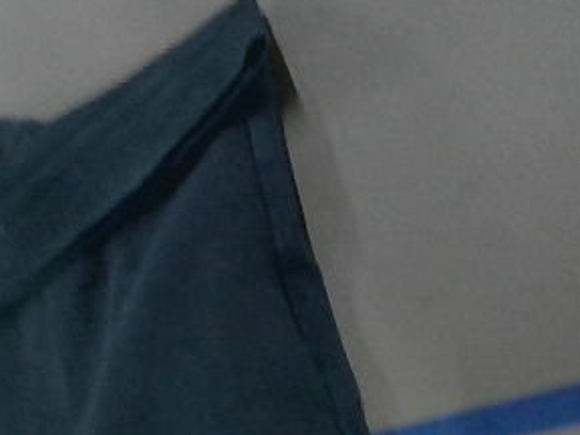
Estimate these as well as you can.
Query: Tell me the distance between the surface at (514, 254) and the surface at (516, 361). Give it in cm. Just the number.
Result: 3
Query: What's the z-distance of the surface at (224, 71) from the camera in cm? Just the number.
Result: 25
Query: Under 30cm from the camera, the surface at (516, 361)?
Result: Yep
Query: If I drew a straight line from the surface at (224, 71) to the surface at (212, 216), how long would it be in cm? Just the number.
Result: 4
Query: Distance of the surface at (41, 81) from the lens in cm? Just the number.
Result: 28
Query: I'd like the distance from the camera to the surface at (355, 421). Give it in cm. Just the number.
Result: 24
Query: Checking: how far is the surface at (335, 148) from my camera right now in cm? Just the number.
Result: 25
